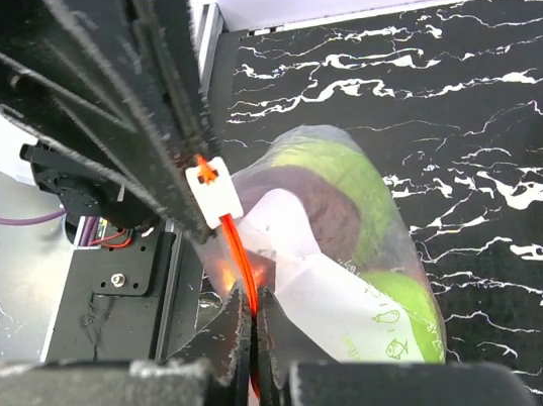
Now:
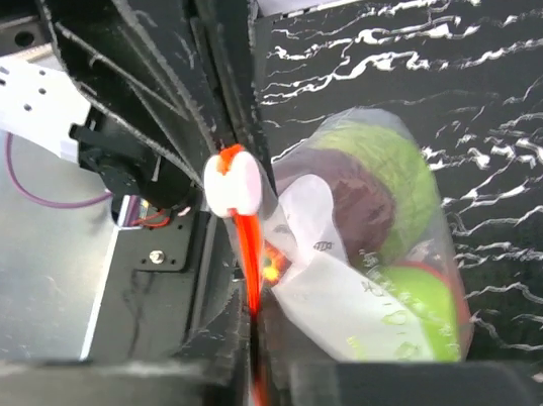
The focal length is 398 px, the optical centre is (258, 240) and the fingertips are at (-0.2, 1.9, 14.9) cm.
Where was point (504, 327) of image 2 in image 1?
[469, 354]
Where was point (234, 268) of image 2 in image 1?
[200, 291]
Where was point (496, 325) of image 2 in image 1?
[462, 353]
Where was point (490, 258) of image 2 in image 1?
[454, 286]
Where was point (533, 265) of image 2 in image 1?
[494, 293]
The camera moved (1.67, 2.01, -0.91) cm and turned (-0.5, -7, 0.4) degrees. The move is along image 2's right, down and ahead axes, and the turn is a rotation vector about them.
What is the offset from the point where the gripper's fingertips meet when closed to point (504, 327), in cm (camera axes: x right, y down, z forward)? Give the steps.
In image 1: (469, 354)
Lens distortion: small
Without the rotation = (469, 354) rotated by (0.5, 7, -0.4) degrees = (536, 357)
Parallax in x = 536 - 504 = 32 px
Pixels from centre = 536 - 258 = 278 px
Depth = (focal length * move right - pixels from centre * move ahead) / parallax = (398 * 1.67 - 278 * (-0.91)) / 32 = (664.66 - (-252.98)) / 32 = 917.64 / 32 = 28.7 cm
Right of the camera ≈ 17.9 cm
Down from the camera ≈ 6.4 cm
From the fingertips = (right, down, depth) - fingertips = (17.9, 6.4, 28.7) - (-0.2, 1.9, 14.9) = (18.1, 4.5, 13.8) cm
Is that point where the fingertips would close? no
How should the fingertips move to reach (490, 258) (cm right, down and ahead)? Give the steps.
In image 1: (454, 286)
Lens distortion: small
Without the rotation = (454, 286) rotated by (0.5, 7, -0.4) degrees = (519, 284)
Parallax in x = 519 - 490 = 29 px
Pixels from centre = 519 - 258 = 261 px
Depth = (focal length * move right - pixels from centre * move ahead) / parallax = (398 * 1.67 - 261 * (-0.91)) / 29 = (664.66 - (-237.51)) / 29 = 902.17 / 29 = 31.1 cm
Right of the camera ≈ 18.4 cm
Down from the camera ≈ 1.4 cm
From the fingertips = (right, down, depth) - fingertips = (18.4, 1.4, 31.1) - (-0.2, 1.9, 14.9) = (18.6, -0.5, 16.2) cm
Is that point where the fingertips would close? no
